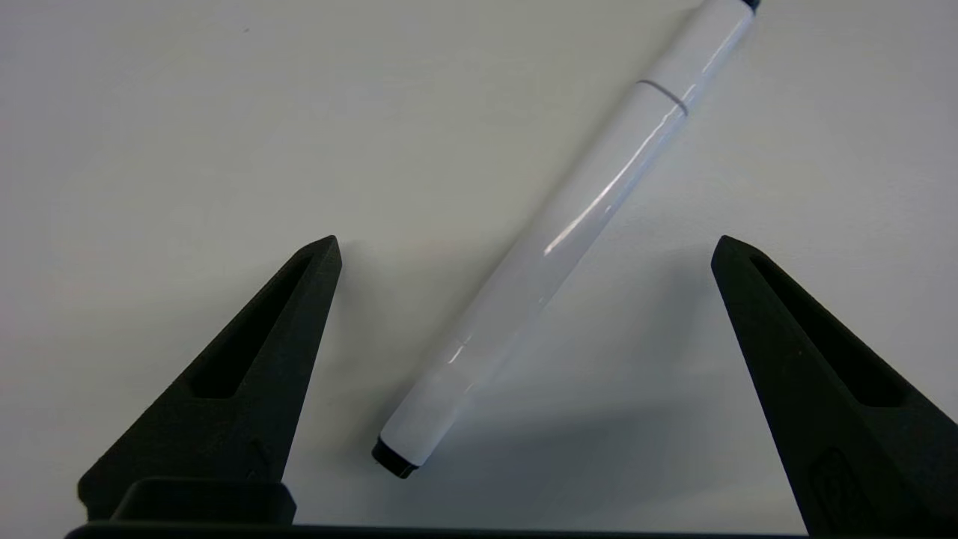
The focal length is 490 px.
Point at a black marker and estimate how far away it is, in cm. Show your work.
Pixel: (568, 231)
Edge pixels: (541, 211), (589, 247)
Apparent size = sqrt((589 - 541)^2 + (247 - 211)^2) = 60 px
Real size: about 1.5 cm
Distance = focal length * real size / apparent size = 490 * 1.5 / 60 = 12.2 cm
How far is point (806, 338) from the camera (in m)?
0.087
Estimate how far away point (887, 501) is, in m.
0.068
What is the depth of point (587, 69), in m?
0.133
